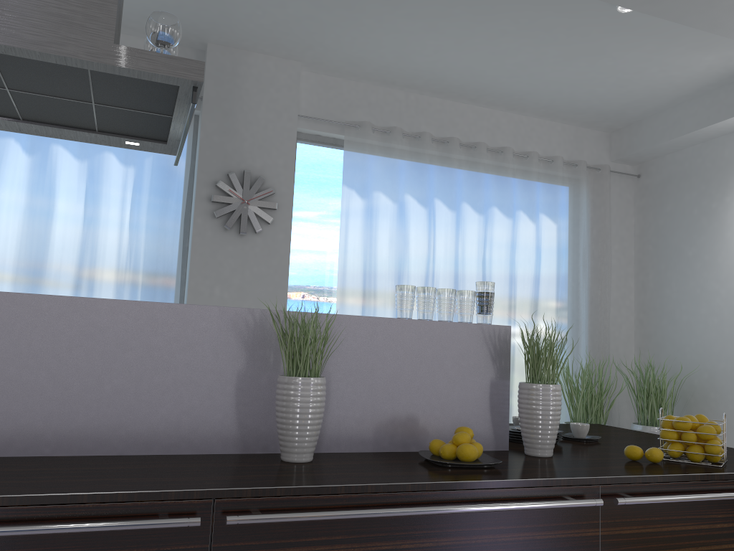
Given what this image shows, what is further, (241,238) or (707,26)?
(241,238)

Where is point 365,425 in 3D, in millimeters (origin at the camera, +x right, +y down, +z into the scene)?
(-4, 494, 2101)

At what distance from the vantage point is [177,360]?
6.26ft

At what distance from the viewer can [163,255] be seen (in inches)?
186

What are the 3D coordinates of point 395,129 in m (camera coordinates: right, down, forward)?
(0.24, -1.26, 5.50)

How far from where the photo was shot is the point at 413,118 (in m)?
5.70

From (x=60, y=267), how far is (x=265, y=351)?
3.12 m

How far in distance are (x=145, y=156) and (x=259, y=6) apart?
1.40 metres

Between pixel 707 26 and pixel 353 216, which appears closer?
pixel 707 26

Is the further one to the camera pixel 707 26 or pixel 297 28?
pixel 297 28

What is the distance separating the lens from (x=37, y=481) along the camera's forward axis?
1.46 meters

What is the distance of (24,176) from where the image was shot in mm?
4434

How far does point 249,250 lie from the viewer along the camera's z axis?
193 inches

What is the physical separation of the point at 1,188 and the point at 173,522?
390 centimetres

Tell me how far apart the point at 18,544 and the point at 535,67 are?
486 cm

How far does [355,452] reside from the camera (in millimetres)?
2079

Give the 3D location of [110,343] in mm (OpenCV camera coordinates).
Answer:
(-746, 197, 1845)

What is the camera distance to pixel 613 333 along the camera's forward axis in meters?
6.27

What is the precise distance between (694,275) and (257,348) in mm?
4999

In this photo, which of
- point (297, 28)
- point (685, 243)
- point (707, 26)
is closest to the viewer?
point (707, 26)

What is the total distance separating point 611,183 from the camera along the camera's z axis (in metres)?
6.44

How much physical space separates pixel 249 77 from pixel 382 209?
1519 mm

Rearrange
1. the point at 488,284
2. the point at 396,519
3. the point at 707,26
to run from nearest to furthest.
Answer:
1. the point at 396,519
2. the point at 488,284
3. the point at 707,26
